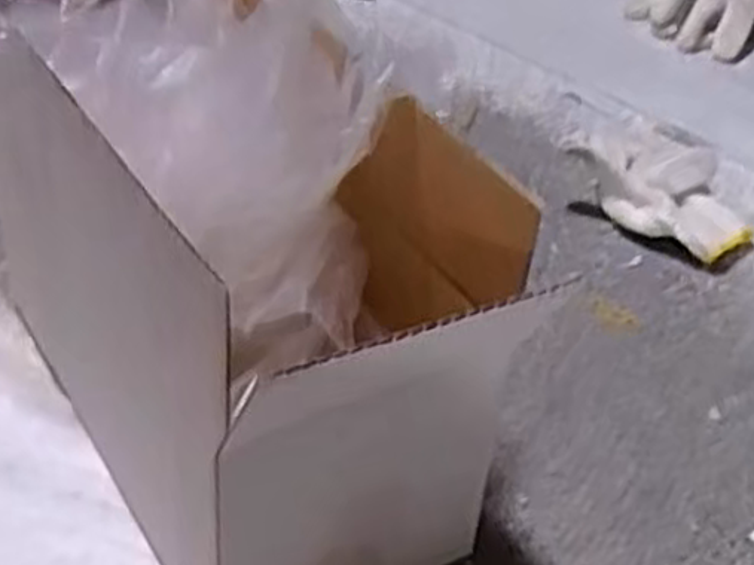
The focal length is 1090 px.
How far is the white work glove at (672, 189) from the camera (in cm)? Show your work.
Edges: (640, 128), (717, 266)
True size ≈ 12.2 cm
Size in pixels = √((717 − 640)² + (266 − 128)²) = 158 px
Distance = focal length × true size ÷ size in pixels = 1090 × 12.2 ÷ 158 = 84.2 cm
